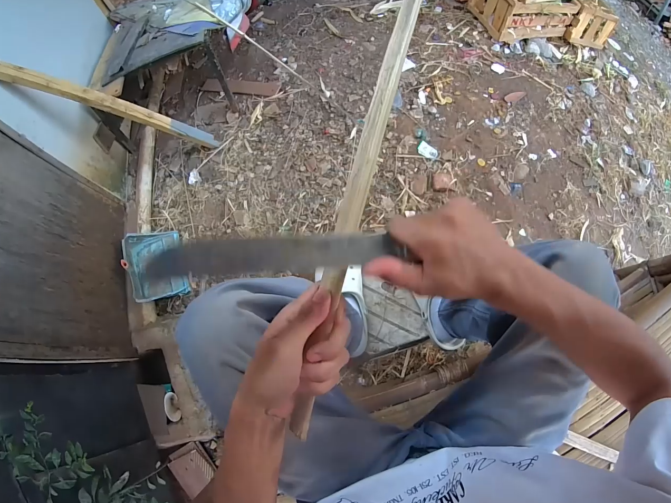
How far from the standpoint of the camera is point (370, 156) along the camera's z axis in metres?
0.24

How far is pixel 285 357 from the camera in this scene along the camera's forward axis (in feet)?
0.75

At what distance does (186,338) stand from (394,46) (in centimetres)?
34.4

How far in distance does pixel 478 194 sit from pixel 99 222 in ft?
5.09

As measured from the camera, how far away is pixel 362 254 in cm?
23.8

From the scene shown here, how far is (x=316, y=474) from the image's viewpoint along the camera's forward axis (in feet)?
1.05

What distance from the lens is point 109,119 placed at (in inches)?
44.99

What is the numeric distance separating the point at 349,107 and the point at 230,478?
1.44 metres

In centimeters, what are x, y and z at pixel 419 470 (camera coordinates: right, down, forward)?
(9.5, 26.0, 31.1)

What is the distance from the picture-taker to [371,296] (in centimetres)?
74.5

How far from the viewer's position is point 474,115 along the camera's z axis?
1.32 metres

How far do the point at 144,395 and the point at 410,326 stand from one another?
3.548 ft

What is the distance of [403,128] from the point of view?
1.32 metres

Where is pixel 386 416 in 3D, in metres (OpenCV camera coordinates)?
(0.140, 0.474, 0.838)

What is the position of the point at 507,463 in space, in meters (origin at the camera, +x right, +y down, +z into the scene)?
(0.171, 0.216, 0.243)

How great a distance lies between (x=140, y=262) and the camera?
3.775ft
